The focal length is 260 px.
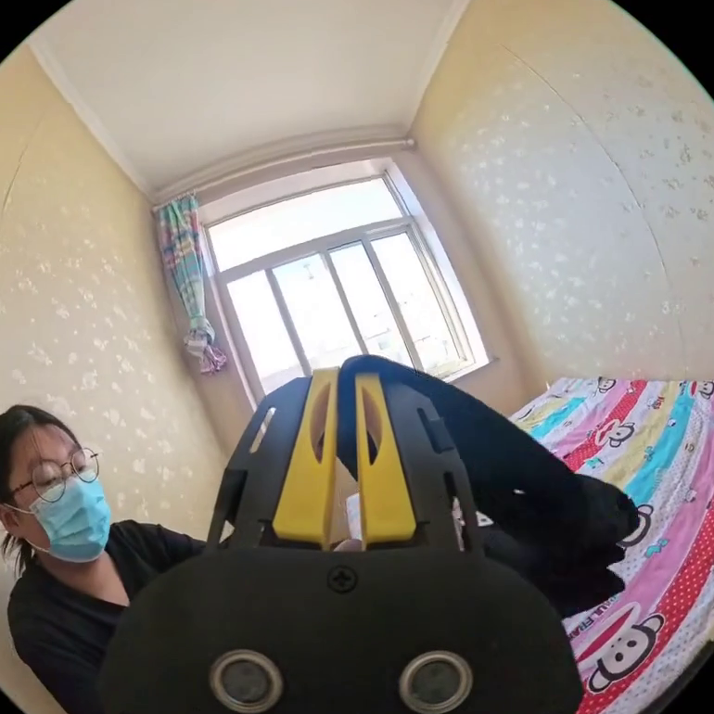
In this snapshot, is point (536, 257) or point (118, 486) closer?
point (118, 486)

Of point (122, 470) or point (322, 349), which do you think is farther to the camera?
point (322, 349)

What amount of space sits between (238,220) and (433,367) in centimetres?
201.7

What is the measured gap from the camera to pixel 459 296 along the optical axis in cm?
194.3

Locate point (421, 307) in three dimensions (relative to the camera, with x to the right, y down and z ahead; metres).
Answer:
(0.519, -0.402, 2.064)

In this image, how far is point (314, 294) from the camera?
191.3 cm

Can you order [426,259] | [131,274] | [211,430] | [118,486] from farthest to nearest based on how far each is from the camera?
[426,259]
[211,430]
[131,274]
[118,486]

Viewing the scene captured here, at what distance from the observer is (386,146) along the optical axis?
188.6 centimetres

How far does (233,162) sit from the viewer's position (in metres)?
1.629

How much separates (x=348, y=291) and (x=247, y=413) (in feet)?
3.757

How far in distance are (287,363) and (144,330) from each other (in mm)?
982

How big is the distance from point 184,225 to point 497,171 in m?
2.138

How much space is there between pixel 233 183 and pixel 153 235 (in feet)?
2.379

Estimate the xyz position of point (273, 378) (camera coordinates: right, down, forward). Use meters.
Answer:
(-0.601, 0.151, 1.805)

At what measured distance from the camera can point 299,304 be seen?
188.8cm

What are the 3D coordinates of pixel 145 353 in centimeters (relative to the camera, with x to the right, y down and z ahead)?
(-105.8, -3.8, 105.2)

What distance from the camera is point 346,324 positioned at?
1924mm

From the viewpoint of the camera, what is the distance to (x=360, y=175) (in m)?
2.070

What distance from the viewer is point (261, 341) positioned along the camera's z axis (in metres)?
1.818

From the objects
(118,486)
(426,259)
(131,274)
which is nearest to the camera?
(118,486)

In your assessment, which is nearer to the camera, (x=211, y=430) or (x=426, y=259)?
(x=211, y=430)

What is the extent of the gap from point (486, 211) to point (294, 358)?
178.8 centimetres

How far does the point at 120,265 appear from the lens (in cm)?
98.5
